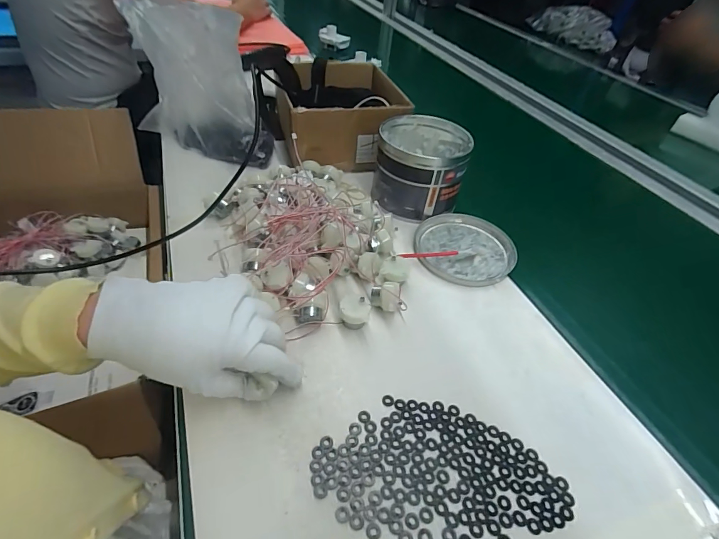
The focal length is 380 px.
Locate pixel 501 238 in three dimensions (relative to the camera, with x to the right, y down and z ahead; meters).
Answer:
(0.193, -0.042, 0.513)

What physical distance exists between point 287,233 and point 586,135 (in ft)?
2.455

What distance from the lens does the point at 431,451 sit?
1.027 feet

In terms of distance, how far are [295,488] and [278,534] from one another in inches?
1.22

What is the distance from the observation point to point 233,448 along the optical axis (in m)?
0.290

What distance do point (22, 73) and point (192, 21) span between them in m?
1.103

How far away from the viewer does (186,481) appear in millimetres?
264

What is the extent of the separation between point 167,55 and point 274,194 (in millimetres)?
281

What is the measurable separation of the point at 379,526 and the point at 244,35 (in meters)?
1.168

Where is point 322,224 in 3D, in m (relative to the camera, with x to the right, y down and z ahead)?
(-0.042, -0.052, 0.435)

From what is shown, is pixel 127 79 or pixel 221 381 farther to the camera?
pixel 127 79

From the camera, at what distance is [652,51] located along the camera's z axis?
3.527 ft

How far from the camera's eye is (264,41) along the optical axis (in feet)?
3.249

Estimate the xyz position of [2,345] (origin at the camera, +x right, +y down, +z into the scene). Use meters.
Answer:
(-0.264, 0.056, 0.279)

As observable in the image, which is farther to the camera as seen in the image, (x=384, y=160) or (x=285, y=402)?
(x=384, y=160)

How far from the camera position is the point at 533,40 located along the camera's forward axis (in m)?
1.455

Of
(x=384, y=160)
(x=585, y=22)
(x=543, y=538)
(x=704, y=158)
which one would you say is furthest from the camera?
(x=585, y=22)

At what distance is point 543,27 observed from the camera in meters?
1.454

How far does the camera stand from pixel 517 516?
28.4 cm

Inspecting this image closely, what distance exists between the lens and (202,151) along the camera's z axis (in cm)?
61.2

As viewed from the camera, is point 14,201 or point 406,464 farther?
point 14,201

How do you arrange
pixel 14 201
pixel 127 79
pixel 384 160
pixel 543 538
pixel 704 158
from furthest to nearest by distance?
pixel 127 79
pixel 704 158
pixel 14 201
pixel 384 160
pixel 543 538

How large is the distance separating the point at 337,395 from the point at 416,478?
0.094 meters
